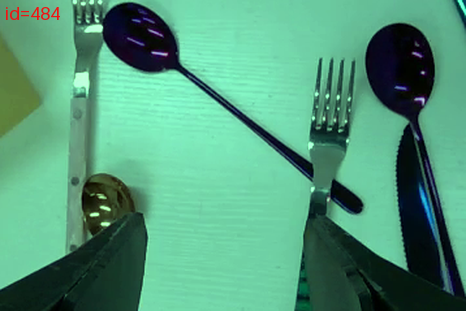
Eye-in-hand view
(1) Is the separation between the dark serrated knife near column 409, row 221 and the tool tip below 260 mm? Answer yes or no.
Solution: Yes.
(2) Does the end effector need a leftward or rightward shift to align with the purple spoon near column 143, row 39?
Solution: Left.
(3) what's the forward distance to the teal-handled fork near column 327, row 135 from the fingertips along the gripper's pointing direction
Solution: 136 mm.
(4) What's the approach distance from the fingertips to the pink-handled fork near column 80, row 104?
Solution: 175 mm.
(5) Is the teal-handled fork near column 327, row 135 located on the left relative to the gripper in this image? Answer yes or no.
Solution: No.
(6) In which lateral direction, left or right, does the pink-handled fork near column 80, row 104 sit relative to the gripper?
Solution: Left.
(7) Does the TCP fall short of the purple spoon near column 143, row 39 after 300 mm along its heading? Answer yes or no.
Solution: No.
